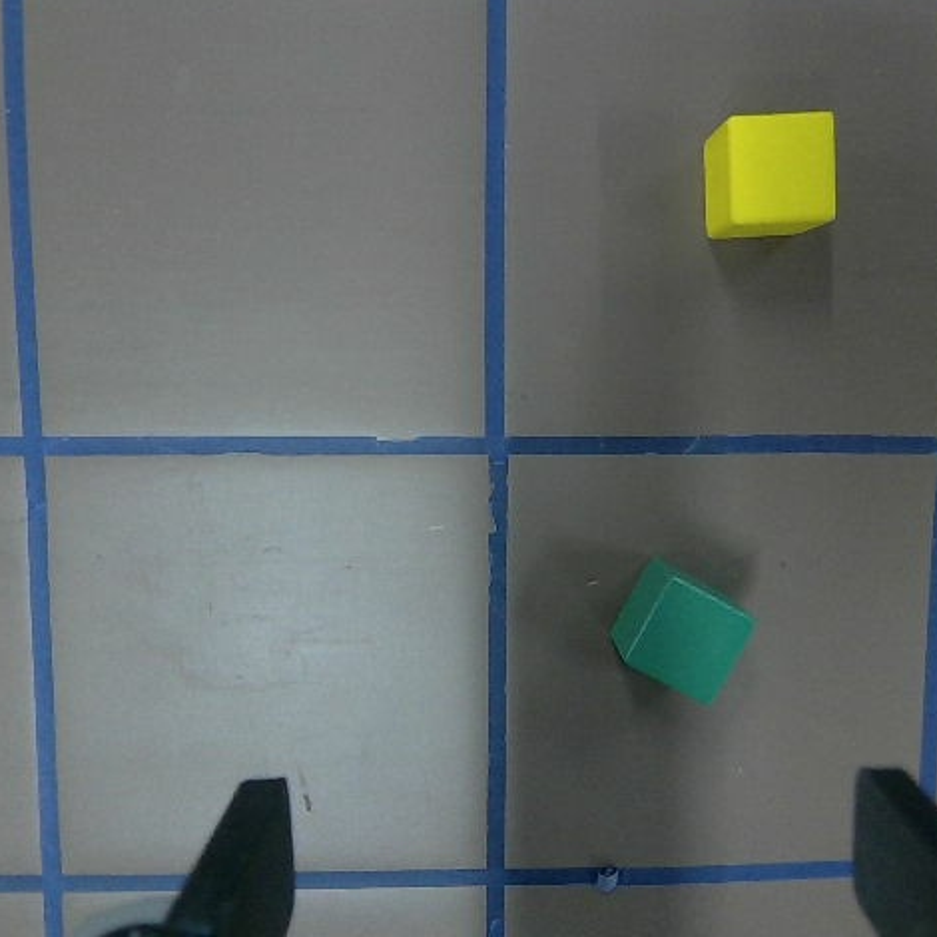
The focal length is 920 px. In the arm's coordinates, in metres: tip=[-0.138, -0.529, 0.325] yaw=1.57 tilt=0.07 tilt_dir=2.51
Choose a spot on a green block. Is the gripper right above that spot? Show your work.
Green block: at (676, 632)
Going straight down, the gripper lands at: (495, 537)
Error right in the picture ≈ 0.085 m
Error up in the picture ≈ -0.042 m
Picture right, in the arm's axes = (cos(yaw), sin(yaw)) = (cos(1.57), sin(1.57)) = (0.001, 1.000)
Picture up, in the arm's axes = (-sin(yaw), cos(yaw)) = (-1.000, 0.001)
Move = error right × picture right + error up × picture up = 0.085 × (0.001, 1.000) + (-0.042) × (-1.000, 0.001) = (0.042, 0.085) m
New position = tip + move = (-0.138, -0.529) + (0.042, 0.085) = (-0.096, -0.444) m
Length of the move = √(0.042² + 0.085²) = 0.095 m
Lined up (within 0.02 m)? 0.095 ≥ 0.02, so no
